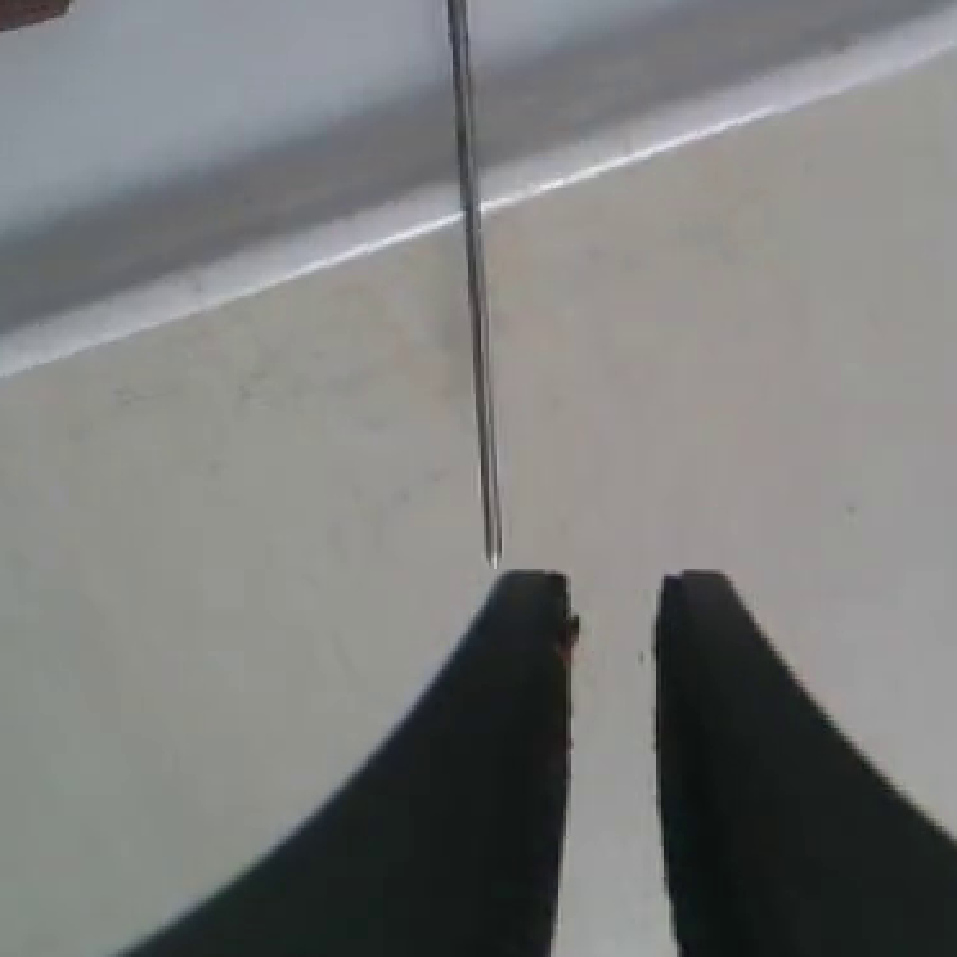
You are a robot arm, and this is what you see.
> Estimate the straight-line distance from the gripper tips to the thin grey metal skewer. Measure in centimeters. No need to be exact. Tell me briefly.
Estimated at 9 centimetres.
